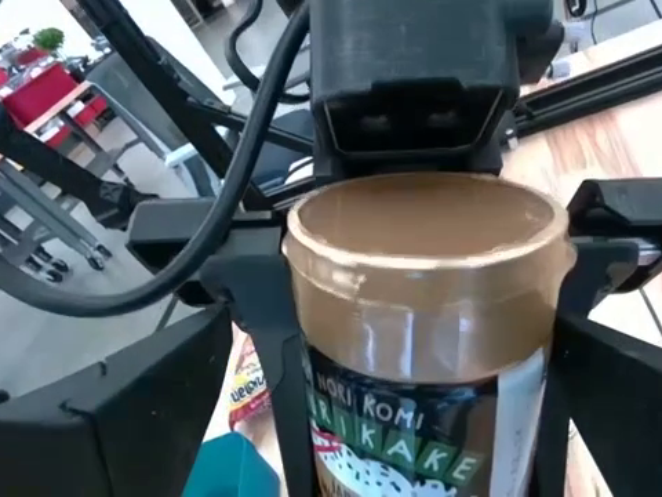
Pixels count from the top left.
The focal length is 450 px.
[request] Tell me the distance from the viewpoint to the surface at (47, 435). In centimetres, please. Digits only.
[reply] 5.2
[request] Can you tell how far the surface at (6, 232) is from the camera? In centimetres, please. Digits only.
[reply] 317.9
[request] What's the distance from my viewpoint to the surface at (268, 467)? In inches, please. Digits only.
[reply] 16.2
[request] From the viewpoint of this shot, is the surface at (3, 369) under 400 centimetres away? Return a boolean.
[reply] true
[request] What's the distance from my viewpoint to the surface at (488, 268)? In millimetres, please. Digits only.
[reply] 73
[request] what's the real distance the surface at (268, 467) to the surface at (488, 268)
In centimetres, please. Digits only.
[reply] 40.0
